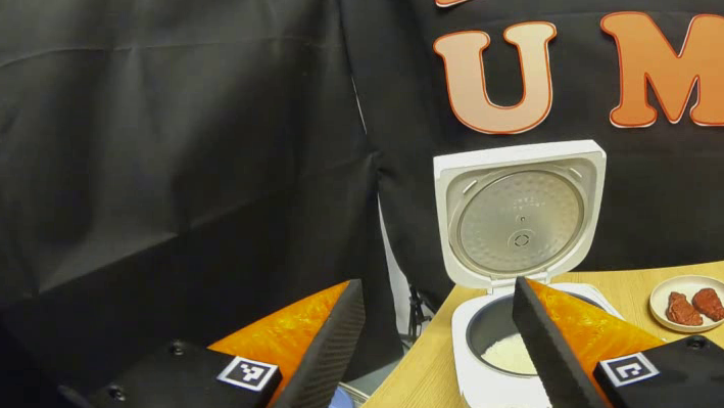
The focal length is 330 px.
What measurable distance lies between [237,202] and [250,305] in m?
0.27

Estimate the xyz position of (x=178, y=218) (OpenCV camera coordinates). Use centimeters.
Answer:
(-36.2, 4.6, 57.0)

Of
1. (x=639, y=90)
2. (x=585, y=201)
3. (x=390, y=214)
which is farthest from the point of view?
(x=390, y=214)

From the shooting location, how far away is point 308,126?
0.84 metres

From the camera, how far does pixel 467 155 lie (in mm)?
388

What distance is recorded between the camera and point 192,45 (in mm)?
557

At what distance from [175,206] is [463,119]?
749 mm

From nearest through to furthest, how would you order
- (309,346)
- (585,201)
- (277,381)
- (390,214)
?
(277,381), (309,346), (585,201), (390,214)

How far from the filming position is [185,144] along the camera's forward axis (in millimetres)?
572

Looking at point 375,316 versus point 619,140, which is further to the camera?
point 375,316

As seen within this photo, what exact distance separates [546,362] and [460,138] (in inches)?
33.85

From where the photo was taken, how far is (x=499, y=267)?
1.554 ft

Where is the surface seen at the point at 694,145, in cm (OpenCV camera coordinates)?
(76.4, -11.5, 45.1)

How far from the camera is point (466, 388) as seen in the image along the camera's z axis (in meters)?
0.31

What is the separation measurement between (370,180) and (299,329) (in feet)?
3.18

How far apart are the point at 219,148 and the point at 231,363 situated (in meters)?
0.64

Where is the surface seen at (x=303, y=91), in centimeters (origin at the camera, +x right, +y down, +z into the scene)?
(-16.8, -33.2, 82.3)

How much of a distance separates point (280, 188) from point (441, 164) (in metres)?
0.49

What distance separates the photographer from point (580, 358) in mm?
74

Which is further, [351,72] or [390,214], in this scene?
[390,214]

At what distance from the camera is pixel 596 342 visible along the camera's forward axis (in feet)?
0.26

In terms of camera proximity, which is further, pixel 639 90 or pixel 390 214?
pixel 390 214

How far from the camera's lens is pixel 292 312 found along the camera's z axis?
0.13 metres
